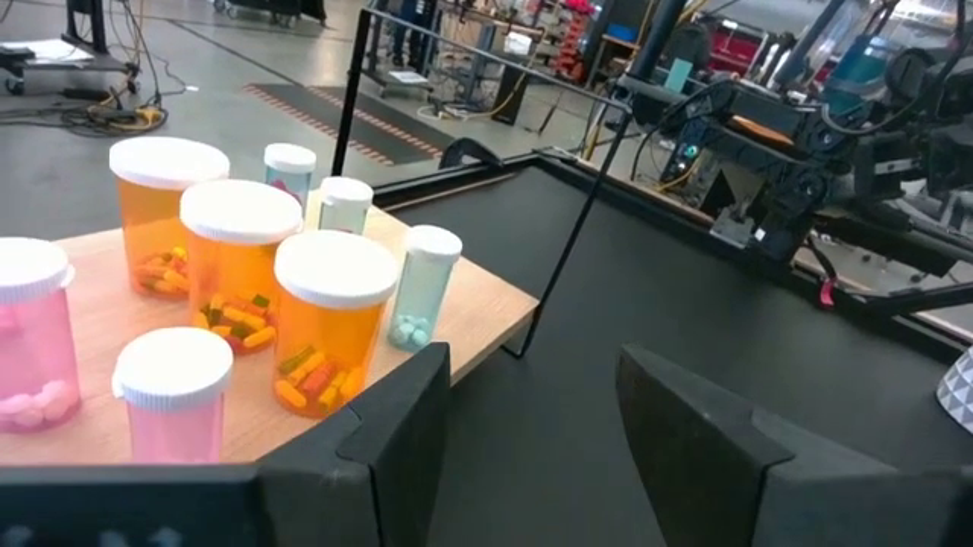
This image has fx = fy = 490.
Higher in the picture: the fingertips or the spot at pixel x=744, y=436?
In the picture, the fingertips appear higher than the spot at pixel x=744, y=436.
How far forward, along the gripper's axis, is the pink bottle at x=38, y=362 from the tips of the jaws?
1.7 inches more.
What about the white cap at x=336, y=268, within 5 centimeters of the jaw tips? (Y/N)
N
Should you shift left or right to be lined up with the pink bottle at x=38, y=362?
Should be left.
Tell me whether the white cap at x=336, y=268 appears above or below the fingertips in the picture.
The white cap at x=336, y=268 appears above the fingertips in the picture.
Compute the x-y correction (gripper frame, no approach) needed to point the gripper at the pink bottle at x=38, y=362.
Shift 6.2 inches to the left and 1.0 inches down.
